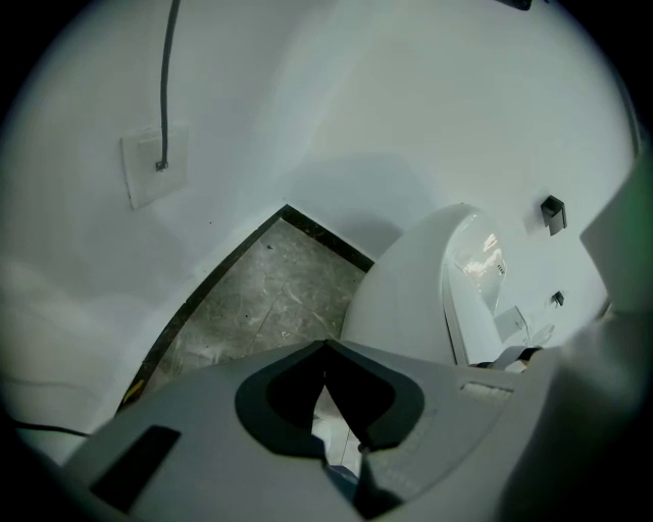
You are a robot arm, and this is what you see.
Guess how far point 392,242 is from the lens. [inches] 29.4 inches
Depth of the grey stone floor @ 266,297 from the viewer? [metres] 0.513 metres
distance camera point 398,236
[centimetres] 71.7 centimetres
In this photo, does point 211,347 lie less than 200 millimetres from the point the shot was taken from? no
